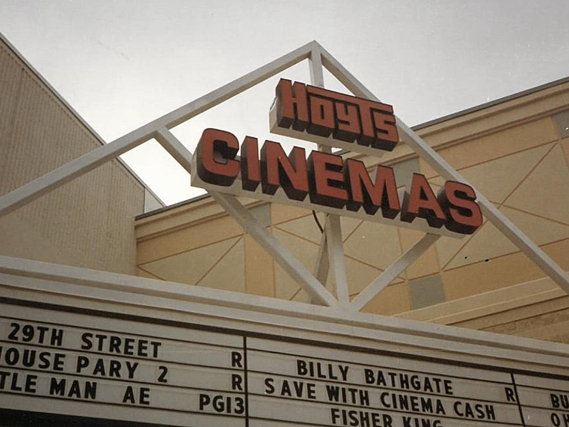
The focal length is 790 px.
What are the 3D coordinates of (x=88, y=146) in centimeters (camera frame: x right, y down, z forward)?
(-297, -101, 1188)

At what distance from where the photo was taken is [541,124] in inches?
434

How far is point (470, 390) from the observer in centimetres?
652

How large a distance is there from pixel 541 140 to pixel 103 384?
306 inches

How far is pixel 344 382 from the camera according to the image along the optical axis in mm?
6057

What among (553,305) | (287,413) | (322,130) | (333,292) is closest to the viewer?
(287,413)

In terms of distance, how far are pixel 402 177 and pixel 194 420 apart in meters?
6.99

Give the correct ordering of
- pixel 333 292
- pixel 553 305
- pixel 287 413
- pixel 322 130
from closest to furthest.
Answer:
pixel 287 413 < pixel 322 130 < pixel 553 305 < pixel 333 292

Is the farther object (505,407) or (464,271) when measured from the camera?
(464,271)

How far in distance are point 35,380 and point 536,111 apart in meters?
8.30

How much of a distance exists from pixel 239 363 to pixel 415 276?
558 centimetres

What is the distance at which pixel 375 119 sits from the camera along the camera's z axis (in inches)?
313

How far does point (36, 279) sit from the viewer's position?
538 centimetres

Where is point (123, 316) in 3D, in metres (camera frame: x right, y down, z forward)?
(-1.13, 0.73, 5.54)

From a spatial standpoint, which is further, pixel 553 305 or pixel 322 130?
pixel 553 305

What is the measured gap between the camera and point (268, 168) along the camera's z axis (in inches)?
274

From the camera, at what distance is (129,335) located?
5.49m

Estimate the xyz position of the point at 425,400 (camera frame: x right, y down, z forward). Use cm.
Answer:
(113, 149, 629)

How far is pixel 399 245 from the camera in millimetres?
11313

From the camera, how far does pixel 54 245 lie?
10734 millimetres

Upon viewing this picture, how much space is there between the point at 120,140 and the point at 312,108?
1964 mm

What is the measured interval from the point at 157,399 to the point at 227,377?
0.56 metres
